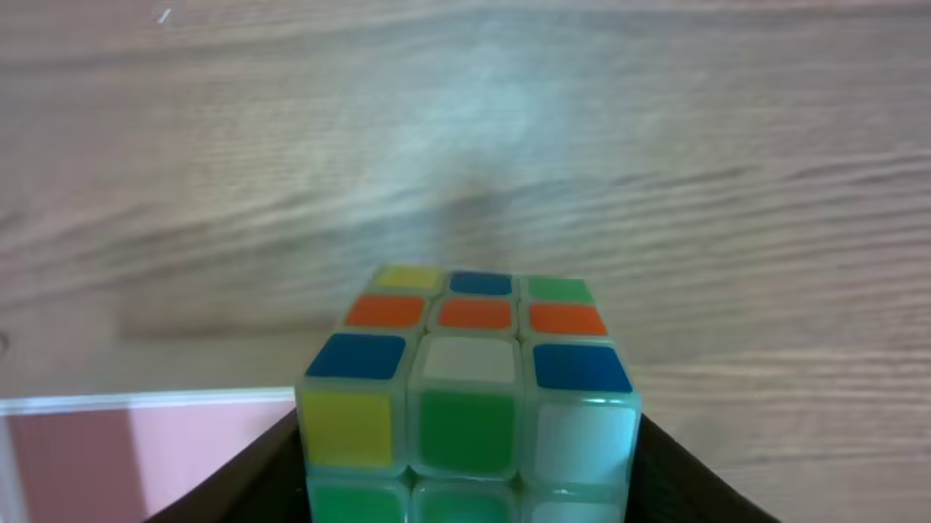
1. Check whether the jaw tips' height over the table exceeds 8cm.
yep
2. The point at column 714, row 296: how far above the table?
It's 0.0cm up.
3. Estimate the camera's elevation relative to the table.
The camera is at 29.2cm.
